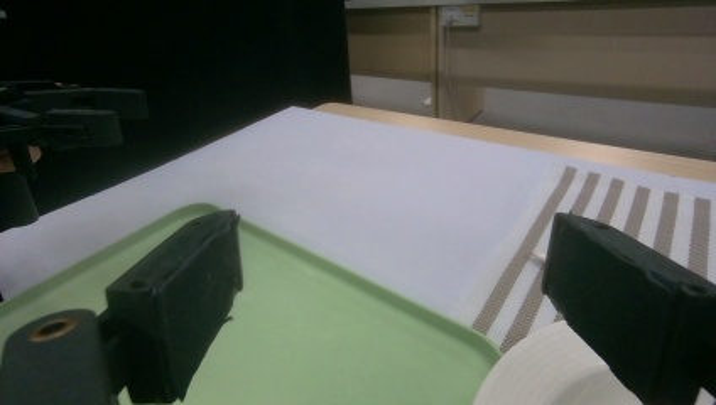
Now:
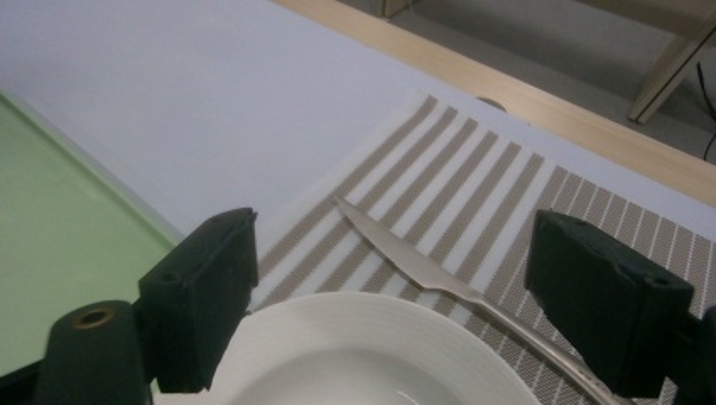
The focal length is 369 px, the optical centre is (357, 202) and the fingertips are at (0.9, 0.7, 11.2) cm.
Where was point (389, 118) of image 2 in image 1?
[538, 188]
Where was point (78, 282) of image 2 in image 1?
[325, 339]
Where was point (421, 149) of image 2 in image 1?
[583, 207]
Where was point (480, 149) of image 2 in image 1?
[639, 201]
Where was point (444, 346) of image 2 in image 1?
out of view
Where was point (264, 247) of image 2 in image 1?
[480, 299]
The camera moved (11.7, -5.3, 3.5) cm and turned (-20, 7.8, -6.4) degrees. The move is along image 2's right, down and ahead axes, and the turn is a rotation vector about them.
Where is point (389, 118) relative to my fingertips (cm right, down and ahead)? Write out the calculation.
Same point in image 1: (538, 188)
Lens distortion: small
Without the rotation = (538, 188) rotated by (20, -7.8, 6.4) degrees = (496, 75)
Shift in x = 496 − 389 = 107 px
Pixels from centre = 496 − 357 = 139 px
Depth = (focal length × move right − pixels from centre × move ahead) / shift = (369 × 11.7 − 139 × 3.5) / 107 = (4317.3 − 486.5) / 107 = 3830.8 / 107 = 35.8 cm
Right of the camera = (x − centre x) × depth / focal length = (389 − 357) × 35.8 / 369 = 3.1 cm
Down from the camera = (y − centre y) × depth / focal length = (118 − 202) × 35.8 / 369 = -8.1 cm
Offset = (right, down, depth) − fingertips = (3.1, -8.1, 35.8) − (0.9, 0.7, 11.2) = (2.2, -8.8, 24.6) cm
Between the fingers? no
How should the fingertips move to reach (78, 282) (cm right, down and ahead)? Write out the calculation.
Same point in image 1: (325, 339)
Lens distortion: small
Without the rotation = (325, 339) rotated by (20, -7.8, 6.4) degrees = (269, 199)
Shift in x = 269 − 78 = 191 px
Pixels from centre = 269 − 357 = -88 px
Depth = (focal length × move right − pixels from centre × move ahead) / shift = (369 × 11.7 − (-88) × 3.5) / 191 = (4317.3 − (-308)) / 191 = 4625.3 / 191 = 24.2 cm
Right of the camera ≈ -18.5 cm
Down from the camera ≈ 5.4 cm
Offset = (right, down, depth) − fingertips = (-18.5, 5.4, 24.2) − (0.9, 0.7, 11.2) = (-19.4, 4.7, 13.0) cm
Between the fingers? no
